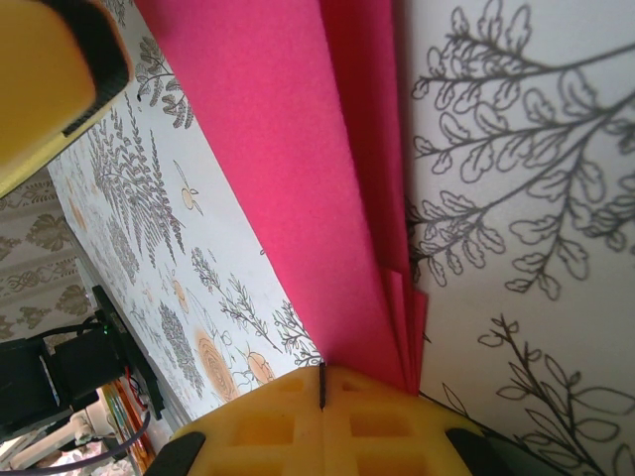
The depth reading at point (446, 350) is 6.3 cm.
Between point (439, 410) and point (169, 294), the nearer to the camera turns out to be point (439, 410).
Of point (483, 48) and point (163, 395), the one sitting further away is point (163, 395).
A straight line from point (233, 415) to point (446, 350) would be 3.8 cm long.
